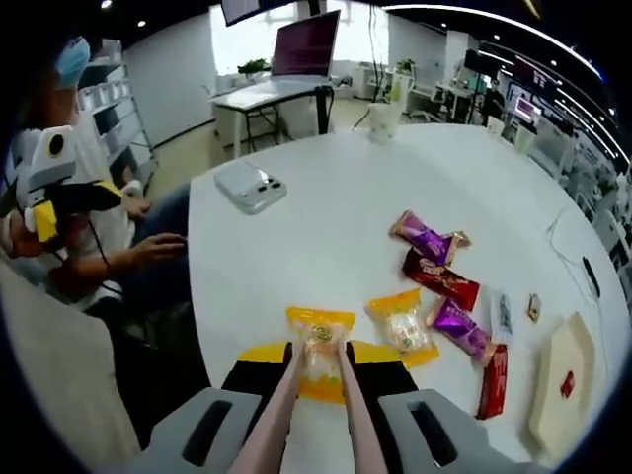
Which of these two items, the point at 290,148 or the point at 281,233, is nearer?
the point at 281,233

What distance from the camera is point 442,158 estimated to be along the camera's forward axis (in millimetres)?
374

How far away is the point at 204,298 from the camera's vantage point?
0.200 m

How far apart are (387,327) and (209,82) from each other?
14.643ft

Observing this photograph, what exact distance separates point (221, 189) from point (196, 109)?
4.232 metres

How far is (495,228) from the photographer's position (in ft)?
0.798

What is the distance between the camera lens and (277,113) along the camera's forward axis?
212.8cm

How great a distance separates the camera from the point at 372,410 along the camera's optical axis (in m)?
0.051

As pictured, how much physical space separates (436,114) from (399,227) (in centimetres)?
399.1

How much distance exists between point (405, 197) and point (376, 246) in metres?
0.110

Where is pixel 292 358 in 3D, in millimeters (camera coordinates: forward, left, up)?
(87, 13, -53)

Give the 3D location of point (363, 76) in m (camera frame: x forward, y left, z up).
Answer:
(3.101, -0.878, 3.351)

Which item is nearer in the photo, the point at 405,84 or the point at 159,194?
the point at 159,194

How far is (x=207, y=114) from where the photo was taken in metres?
3.086

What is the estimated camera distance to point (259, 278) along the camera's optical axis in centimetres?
21.4

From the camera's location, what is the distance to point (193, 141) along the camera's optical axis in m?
2.709

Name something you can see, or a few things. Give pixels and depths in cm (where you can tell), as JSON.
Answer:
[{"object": "cream rectangular container", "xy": [561, 390]}, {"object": "white round table", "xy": [325, 237], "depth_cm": 24.6}]

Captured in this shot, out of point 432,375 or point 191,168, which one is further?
point 191,168
